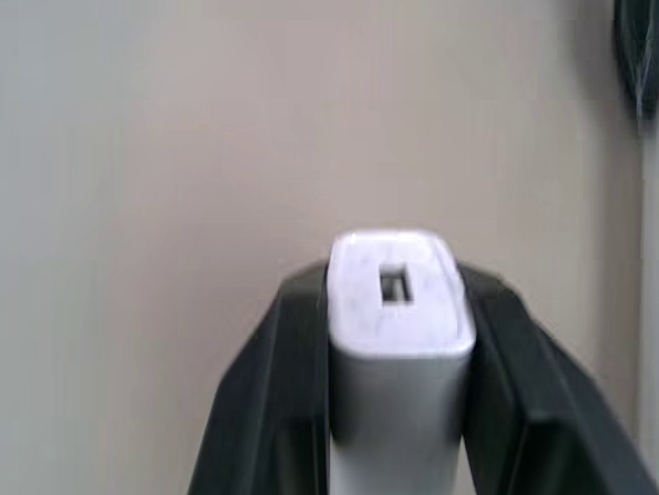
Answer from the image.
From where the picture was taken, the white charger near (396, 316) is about 0.073 meters away.
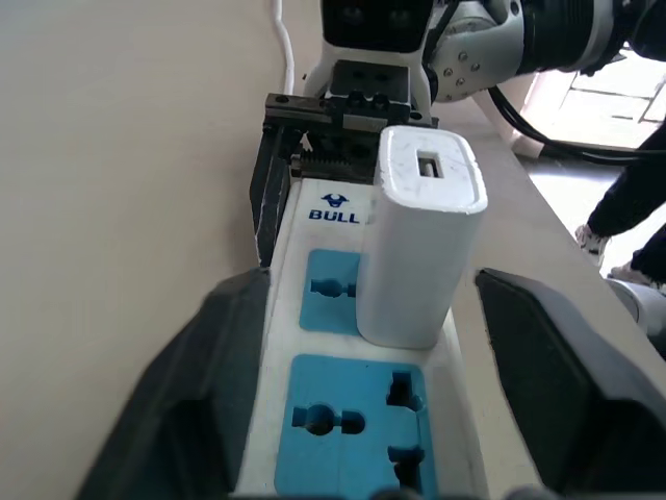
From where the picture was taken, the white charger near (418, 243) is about 0.092 meters away.
